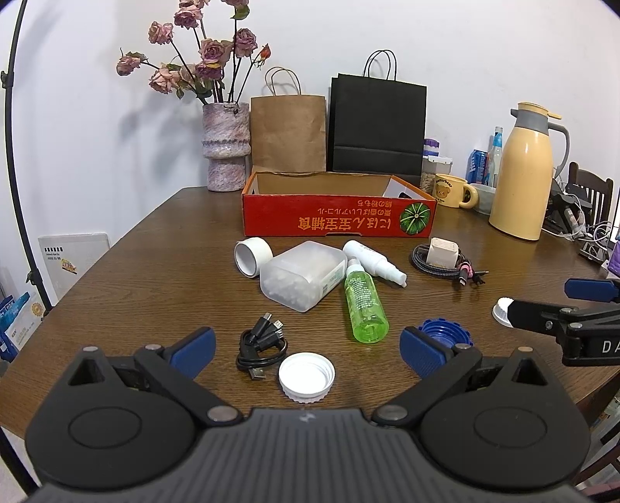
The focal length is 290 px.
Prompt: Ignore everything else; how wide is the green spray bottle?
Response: ~3 centimetres

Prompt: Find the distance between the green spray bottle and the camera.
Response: ~24 centimetres

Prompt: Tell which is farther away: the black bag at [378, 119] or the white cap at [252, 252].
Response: The black bag

